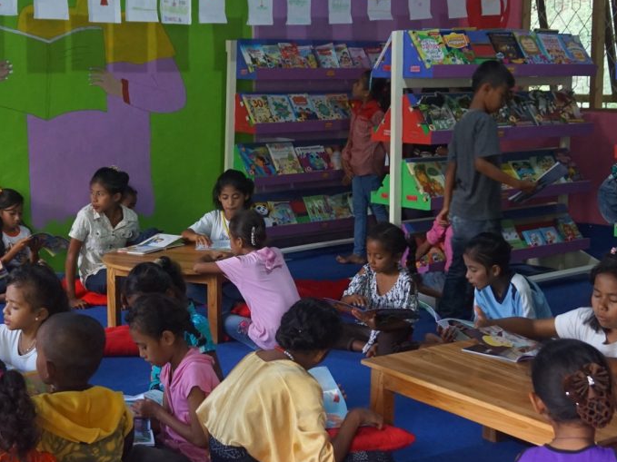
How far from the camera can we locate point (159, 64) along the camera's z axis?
739 centimetres

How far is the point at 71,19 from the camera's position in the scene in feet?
22.6

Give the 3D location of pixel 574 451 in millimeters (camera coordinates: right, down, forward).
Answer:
(586, 488, 2236)

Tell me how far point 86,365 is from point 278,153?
500cm

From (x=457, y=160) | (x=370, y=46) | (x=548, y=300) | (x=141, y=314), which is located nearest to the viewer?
(x=141, y=314)

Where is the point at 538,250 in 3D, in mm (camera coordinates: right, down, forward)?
(1530, 127, 6733)

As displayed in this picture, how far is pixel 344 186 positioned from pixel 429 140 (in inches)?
87.7

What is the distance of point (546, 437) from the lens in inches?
111

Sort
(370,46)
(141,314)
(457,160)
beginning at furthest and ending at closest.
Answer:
(370,46) > (457,160) > (141,314)

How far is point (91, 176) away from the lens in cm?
720

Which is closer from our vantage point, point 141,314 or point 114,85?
point 141,314

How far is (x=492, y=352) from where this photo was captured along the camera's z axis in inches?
137

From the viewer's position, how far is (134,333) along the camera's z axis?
3128 mm

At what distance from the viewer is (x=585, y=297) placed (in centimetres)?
643

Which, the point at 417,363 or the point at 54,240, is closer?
the point at 417,363

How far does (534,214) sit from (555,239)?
265 mm

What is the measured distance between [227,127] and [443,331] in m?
3.82

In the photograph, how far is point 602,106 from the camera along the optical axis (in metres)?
8.70

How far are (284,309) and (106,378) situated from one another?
91cm

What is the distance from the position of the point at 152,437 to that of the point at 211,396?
420 millimetres

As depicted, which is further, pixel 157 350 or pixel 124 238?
pixel 124 238

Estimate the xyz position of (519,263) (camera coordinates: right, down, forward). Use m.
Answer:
(1.53, 0.24, 7.33)

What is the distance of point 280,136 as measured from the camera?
8.10 metres
